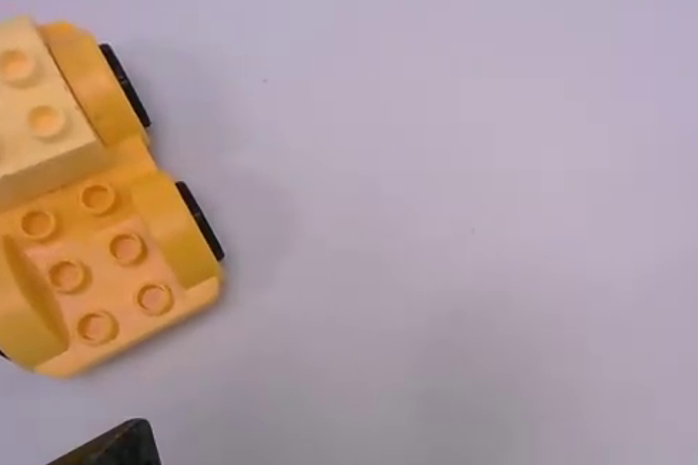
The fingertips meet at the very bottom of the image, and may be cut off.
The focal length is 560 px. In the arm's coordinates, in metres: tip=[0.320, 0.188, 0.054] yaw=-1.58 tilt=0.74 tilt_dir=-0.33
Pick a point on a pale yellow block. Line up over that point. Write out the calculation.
Pale yellow block: at (24, 110)
Where the gripper would land: (355, 417)
Gap right in the picture ≈ -0.090 m
Gap up in the picture ≈ 0.077 m
Picture right, in the arm's axes = (cos(yaw), sin(yaw)) = (cos(-1.58), sin(-1.58)) = (-0.009, -1.000)
Picture up, in the arm's axes = (-sin(yaw), cos(yaw)) = (1.000, -0.009)
Move = gap right × picture right + gap up × picture up = -0.090 × (-0.009, -1.000) + 0.077 × (1.000, -0.009) = (0.078, 0.089) m
Goal = tip + move = (0.320, 0.188) + (0.078, 0.089) = (0.398, 0.277) m
Length of the move = √(0.078² + 0.089²) = 0.118 m
Lined up before moving (within 0.02 m)? 0.118 ≥ 0.02, so no
